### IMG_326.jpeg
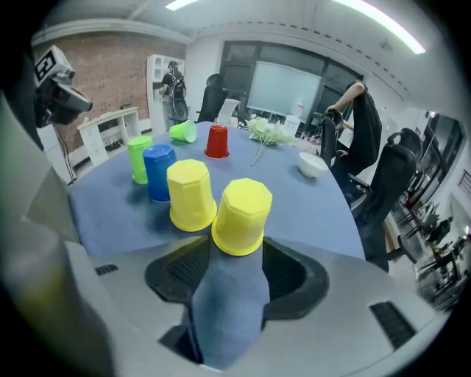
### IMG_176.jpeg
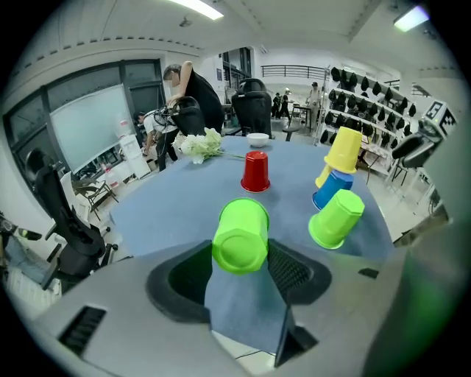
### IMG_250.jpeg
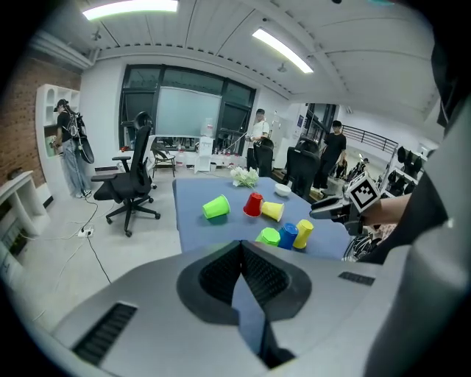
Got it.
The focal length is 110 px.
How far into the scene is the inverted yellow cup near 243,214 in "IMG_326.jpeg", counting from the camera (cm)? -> 9.3 centimetres
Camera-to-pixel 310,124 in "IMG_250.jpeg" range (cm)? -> 386.0 centimetres
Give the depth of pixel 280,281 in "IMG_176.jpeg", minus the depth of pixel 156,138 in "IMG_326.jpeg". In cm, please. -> -28.7 centimetres
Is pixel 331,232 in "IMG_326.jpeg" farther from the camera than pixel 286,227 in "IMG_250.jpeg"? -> no
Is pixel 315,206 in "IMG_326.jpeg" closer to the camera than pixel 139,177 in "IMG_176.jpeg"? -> yes
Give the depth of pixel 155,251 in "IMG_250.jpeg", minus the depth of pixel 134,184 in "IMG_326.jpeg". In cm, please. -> 61.8 centimetres
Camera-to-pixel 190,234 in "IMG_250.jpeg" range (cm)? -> 29.2 centimetres
